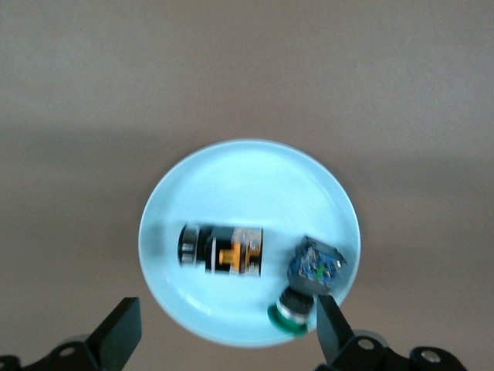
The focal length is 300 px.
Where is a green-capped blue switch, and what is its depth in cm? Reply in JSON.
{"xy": [308, 279], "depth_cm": 24.3}
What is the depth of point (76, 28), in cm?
22.9
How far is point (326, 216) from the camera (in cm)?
25.8
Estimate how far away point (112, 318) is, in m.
0.127
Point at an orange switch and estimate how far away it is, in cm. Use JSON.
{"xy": [224, 253], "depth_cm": 23.2}
